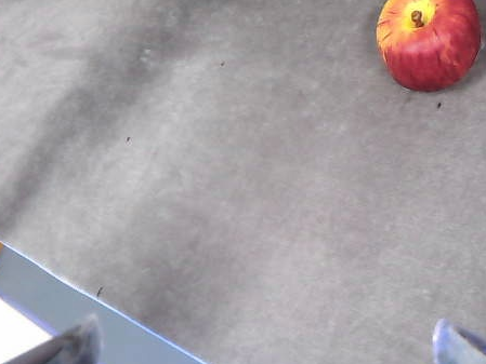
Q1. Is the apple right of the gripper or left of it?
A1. right

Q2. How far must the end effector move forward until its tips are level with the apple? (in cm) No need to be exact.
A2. 24

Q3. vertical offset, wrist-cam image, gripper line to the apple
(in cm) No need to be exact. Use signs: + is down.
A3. -9

